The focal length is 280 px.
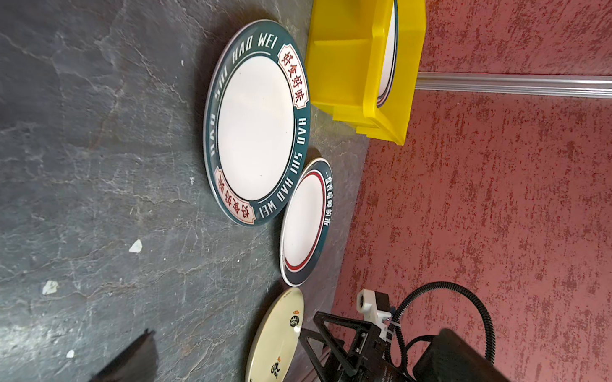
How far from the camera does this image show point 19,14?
11.5cm

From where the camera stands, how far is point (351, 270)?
79.6 cm

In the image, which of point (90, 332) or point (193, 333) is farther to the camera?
point (193, 333)

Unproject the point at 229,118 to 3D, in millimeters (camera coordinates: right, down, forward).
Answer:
(-66, -58, 238)

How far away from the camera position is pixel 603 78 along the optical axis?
2.132 ft

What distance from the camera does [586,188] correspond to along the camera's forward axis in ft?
2.14

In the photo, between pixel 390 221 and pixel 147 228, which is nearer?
pixel 147 228

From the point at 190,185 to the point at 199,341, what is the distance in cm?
14.5

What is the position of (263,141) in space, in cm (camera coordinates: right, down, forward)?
(-4.5, -4.8, 29.4)

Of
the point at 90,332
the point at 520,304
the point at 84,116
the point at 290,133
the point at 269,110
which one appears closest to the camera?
the point at 84,116

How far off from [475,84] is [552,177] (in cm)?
27.7

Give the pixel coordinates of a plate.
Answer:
[391, 53]

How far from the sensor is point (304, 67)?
1.043 ft

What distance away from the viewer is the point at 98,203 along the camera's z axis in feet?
0.52

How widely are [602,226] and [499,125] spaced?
289 millimetres

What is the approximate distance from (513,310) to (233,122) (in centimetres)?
73.5

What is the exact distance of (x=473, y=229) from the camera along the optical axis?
71.5 centimetres

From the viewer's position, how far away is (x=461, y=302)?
0.69 metres

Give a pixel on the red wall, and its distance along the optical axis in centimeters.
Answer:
(550, 196), 67.2 centimeters
